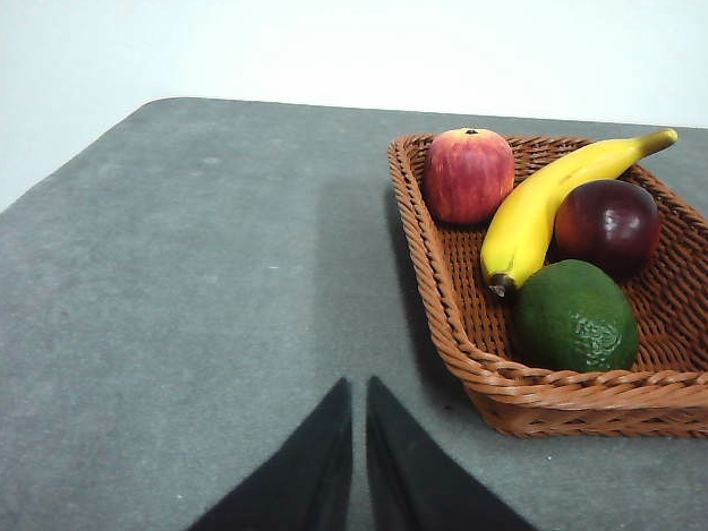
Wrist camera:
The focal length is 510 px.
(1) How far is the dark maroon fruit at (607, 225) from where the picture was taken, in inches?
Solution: roughly 12.6 inches
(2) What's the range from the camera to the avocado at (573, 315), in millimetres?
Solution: roughly 246 millimetres
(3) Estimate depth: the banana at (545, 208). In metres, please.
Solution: roughly 0.353 metres
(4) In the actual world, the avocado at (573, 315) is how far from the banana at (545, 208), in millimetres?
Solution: roughly 127 millimetres
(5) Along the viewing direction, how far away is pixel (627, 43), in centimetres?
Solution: roughly 64.8 centimetres
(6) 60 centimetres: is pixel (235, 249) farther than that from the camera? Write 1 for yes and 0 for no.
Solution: 0
